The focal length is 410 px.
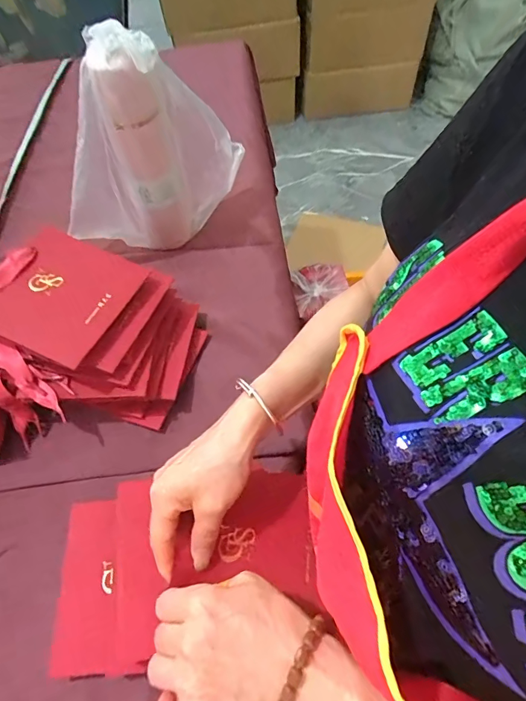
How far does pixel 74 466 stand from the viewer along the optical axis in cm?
46.2

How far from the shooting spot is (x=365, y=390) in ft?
0.687

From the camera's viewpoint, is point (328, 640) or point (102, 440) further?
point (102, 440)

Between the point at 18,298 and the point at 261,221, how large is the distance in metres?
0.369

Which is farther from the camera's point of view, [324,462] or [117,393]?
[117,393]

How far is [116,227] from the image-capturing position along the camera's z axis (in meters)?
0.582

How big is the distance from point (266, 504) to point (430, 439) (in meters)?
0.223

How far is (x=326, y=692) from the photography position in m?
0.228

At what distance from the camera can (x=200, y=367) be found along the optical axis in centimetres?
50.6

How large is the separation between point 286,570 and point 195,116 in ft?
1.694

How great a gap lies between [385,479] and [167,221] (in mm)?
527

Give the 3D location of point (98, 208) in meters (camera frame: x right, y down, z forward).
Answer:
(-0.213, -0.184, 0.537)

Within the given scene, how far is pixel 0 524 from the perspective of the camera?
0.436 metres

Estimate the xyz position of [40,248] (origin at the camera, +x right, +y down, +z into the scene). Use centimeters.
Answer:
(-24.4, -11.2, 45.5)

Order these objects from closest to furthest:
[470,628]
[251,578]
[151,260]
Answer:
1. [470,628]
2. [251,578]
3. [151,260]

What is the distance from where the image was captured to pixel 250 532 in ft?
1.130

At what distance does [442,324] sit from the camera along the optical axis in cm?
18.8

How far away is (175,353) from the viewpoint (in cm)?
48.3

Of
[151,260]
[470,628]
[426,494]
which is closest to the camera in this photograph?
[470,628]

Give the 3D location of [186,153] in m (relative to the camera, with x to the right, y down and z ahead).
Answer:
(-0.101, -0.259, 0.543)

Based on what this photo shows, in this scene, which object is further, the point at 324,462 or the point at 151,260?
the point at 151,260

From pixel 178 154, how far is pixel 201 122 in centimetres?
4.8

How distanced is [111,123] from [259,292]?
0.872ft
